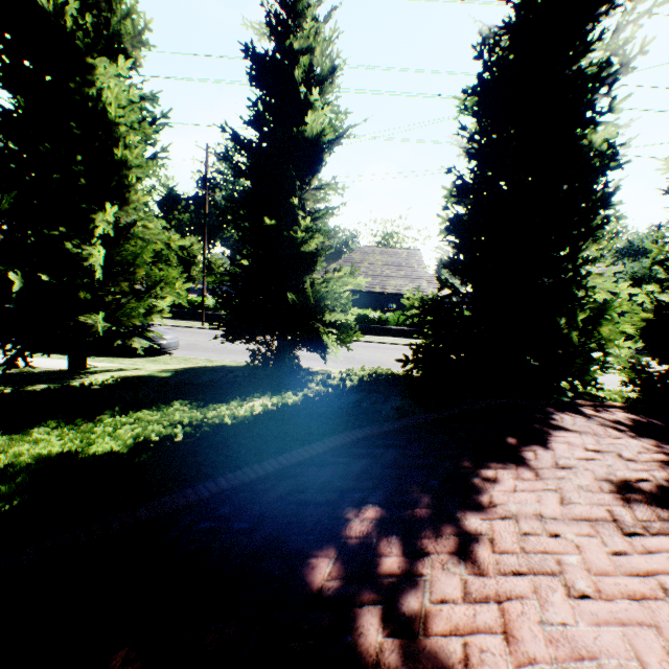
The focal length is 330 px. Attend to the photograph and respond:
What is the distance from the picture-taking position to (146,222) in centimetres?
884

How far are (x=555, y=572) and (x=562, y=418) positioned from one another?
11.7 ft

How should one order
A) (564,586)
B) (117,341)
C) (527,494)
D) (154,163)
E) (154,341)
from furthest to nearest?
(154,341) → (154,163) → (117,341) → (527,494) → (564,586)

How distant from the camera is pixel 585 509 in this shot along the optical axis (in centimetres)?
277

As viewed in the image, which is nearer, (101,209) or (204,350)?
(101,209)

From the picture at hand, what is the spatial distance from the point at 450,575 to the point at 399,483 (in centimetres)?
96

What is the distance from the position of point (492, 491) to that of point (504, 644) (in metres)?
1.43

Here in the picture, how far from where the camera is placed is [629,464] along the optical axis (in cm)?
366

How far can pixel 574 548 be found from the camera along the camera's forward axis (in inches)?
90.9

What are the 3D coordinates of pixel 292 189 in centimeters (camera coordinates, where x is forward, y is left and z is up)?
(774, 98, 335)

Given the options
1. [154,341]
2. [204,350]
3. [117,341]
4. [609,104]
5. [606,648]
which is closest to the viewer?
[606,648]

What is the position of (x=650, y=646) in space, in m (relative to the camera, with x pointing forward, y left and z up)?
(1.66, -1.57, -1.55)

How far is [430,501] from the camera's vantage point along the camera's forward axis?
2.71 m

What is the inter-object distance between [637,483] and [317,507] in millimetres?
3181

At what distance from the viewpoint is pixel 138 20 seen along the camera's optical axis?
25.3 ft

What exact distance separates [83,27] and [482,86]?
9169 mm

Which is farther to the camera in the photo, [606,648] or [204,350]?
[204,350]

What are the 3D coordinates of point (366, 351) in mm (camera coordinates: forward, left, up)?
(18922, -1803, -976)

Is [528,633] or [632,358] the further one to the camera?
[632,358]

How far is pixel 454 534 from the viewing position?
235cm

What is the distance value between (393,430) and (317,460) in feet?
3.86

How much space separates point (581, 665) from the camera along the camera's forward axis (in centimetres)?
155

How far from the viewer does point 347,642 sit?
1566 mm
